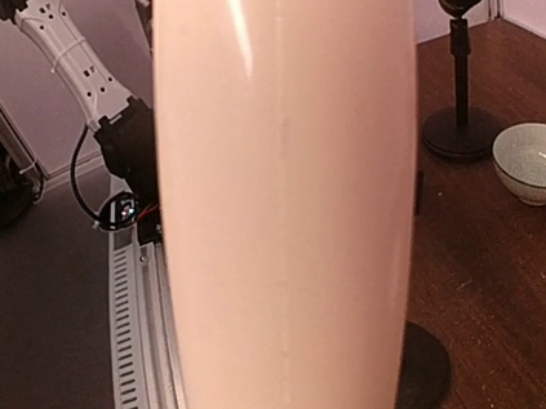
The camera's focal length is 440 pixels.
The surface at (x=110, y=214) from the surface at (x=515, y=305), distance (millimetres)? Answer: 555 mm
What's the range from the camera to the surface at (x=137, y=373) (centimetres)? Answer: 42 cm
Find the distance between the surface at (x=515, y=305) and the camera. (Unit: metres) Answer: 0.36 m
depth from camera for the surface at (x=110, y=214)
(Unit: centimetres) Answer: 64 cm
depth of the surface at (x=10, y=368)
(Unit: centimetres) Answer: 47 cm
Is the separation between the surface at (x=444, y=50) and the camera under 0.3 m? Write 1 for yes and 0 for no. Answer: 0
